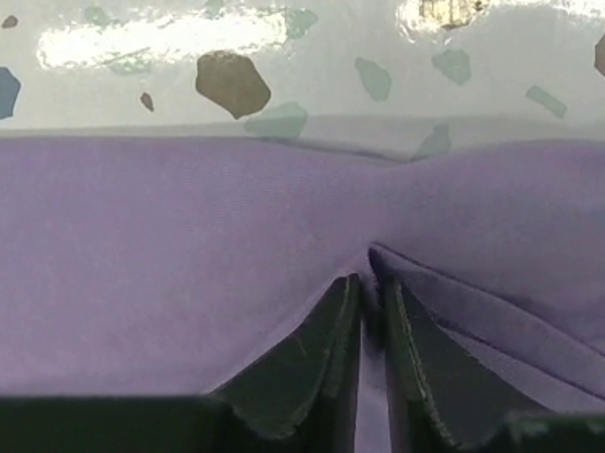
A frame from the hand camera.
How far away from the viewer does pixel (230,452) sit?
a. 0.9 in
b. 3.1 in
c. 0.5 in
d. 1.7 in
d. 1.7 in
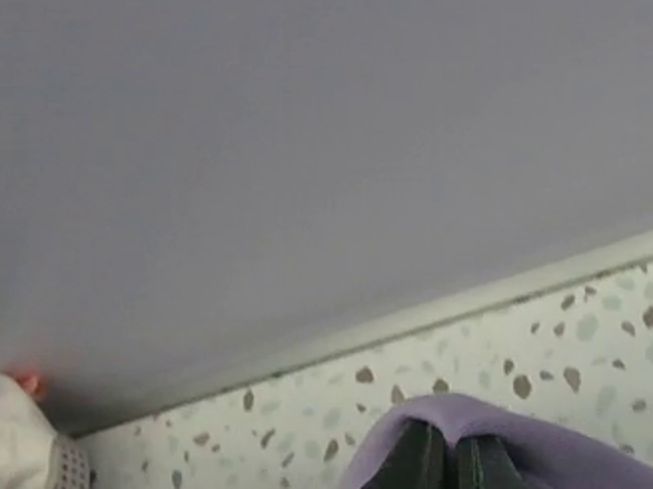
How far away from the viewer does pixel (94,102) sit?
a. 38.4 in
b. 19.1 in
b. 19.1 in
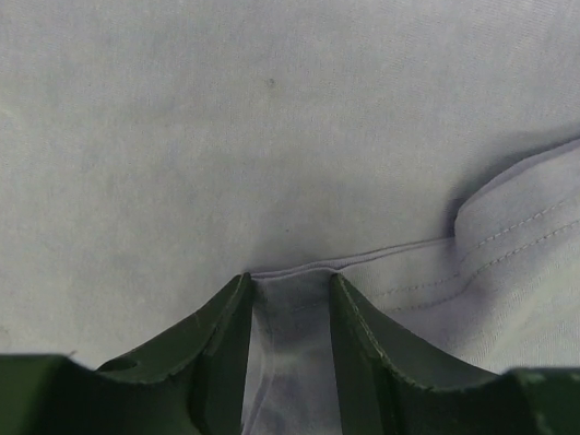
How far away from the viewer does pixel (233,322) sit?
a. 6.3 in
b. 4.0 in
b. 4.0 in
